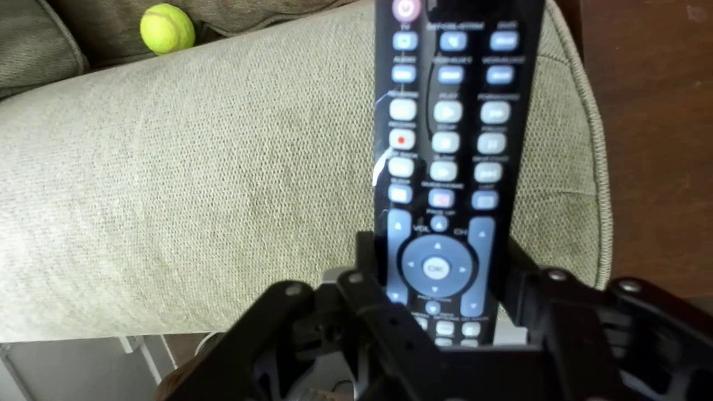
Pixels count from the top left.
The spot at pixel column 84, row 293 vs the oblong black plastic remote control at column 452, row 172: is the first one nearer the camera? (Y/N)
N
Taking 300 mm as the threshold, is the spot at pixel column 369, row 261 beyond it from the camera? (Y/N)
N
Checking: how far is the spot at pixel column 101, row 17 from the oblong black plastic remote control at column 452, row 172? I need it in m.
0.588
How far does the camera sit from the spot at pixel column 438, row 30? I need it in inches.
4.7
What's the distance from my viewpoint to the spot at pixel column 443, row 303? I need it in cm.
15.4
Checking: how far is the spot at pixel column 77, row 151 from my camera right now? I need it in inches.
13.9
